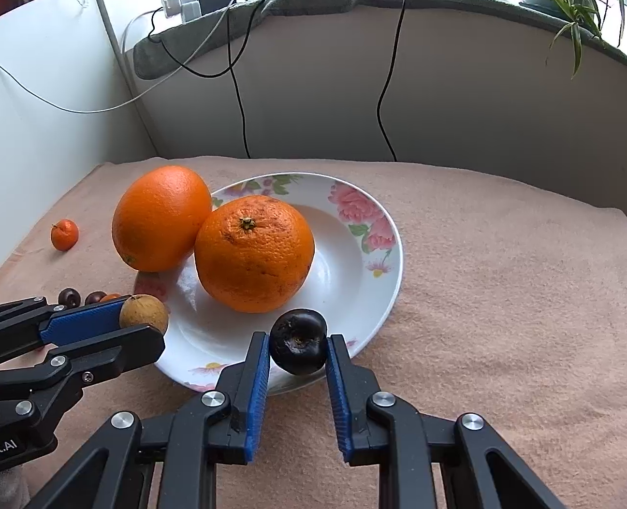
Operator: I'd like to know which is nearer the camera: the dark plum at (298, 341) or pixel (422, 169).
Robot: dark plum at (298, 341)
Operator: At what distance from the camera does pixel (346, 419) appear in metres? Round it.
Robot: 0.07
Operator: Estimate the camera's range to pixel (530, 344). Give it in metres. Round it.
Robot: 0.14
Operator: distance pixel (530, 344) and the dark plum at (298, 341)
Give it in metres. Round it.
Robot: 0.15
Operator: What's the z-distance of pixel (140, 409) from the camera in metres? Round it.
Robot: 0.15
